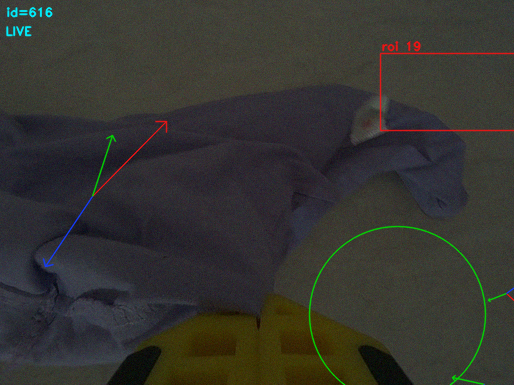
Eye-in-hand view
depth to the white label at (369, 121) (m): 0.26
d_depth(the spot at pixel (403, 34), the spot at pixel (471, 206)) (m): 0.05
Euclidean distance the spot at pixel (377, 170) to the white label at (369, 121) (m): 0.04
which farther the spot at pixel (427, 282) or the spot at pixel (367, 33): spot at pixel (367, 33)
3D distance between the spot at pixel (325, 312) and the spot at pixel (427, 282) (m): 0.09
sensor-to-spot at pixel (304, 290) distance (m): 0.25
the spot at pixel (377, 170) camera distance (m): 0.25
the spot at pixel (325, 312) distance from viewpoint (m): 0.25
